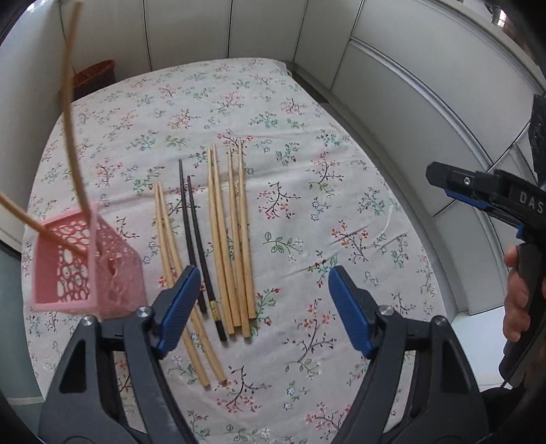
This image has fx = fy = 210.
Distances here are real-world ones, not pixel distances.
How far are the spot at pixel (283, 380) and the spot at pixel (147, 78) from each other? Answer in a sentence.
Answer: The Euclidean distance from the spot at pixel (283, 380) to the spot at pixel (147, 78) measures 602mm.
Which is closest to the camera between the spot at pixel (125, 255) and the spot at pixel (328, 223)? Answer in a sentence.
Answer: Looking at the spot at pixel (125, 255) and the spot at pixel (328, 223), the camera sits closer to the spot at pixel (125, 255).
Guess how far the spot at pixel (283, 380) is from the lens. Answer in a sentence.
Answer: From the viewpoint of this photo, the spot at pixel (283, 380) is 157mm away.
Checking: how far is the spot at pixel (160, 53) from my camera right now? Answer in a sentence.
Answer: The camera sees the spot at pixel (160, 53) at a depth of 676mm.
